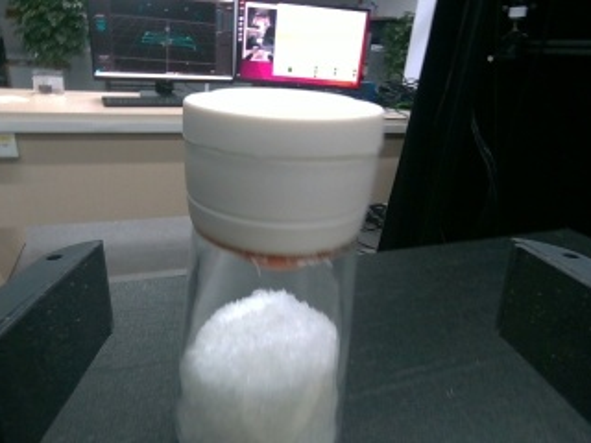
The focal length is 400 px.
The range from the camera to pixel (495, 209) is 1.368 metres.
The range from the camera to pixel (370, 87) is 2.224 metres.
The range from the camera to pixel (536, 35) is 1.249 metres.
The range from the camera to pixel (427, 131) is 1.336 metres.
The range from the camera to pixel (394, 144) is 1.862 metres.
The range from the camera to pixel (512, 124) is 1.333 metres.
